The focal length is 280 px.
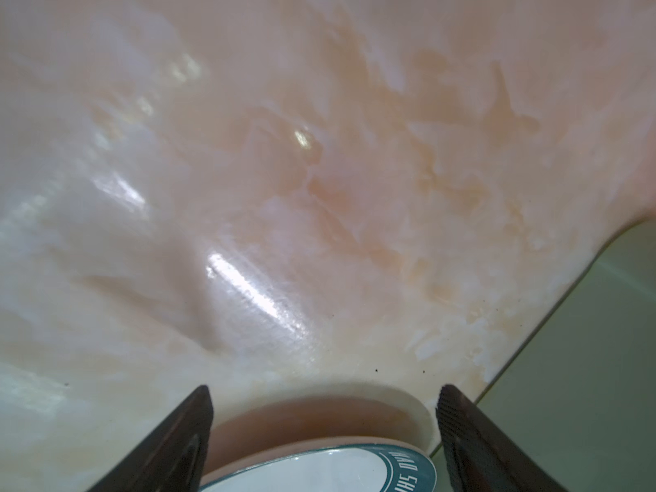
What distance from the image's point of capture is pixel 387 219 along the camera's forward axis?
0.09 metres

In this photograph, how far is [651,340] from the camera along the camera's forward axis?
0.11 meters

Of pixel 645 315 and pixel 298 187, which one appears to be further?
pixel 645 315

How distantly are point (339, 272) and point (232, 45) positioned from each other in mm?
69

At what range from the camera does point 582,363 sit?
0.13 meters

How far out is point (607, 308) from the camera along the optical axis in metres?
0.12

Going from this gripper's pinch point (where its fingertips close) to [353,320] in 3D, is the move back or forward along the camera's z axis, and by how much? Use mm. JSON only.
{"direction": "forward", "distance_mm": 18}

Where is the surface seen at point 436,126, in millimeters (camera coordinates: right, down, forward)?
(32, -33, 81)

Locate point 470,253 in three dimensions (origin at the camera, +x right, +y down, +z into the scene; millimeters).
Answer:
(57, 3, 110)

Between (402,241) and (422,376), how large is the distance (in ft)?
0.28

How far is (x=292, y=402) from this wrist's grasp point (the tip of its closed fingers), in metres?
0.04

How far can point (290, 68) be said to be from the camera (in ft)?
0.22

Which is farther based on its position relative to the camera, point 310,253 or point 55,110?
point 310,253

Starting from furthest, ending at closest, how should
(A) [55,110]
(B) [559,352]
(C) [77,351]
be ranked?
1. (B) [559,352]
2. (C) [77,351]
3. (A) [55,110]

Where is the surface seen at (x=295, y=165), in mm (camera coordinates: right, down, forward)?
(-9, -22, 78)

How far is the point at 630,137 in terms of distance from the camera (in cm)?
10.0

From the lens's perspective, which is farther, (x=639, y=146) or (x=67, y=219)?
(x=639, y=146)

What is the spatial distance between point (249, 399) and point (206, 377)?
23mm

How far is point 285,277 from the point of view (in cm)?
9.6

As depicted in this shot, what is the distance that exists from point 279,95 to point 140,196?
44mm

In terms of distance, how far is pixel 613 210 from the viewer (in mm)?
117

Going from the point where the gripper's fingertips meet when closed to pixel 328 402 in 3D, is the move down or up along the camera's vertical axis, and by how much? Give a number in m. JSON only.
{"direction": "down", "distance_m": 0.024}

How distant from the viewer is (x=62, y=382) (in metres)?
0.10

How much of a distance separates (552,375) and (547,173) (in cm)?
10.0

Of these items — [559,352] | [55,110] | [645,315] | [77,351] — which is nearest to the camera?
[55,110]

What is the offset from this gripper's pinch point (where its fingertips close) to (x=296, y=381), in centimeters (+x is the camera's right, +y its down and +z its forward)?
(-1.3, 0.7, 2.9)

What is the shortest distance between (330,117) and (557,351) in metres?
0.16
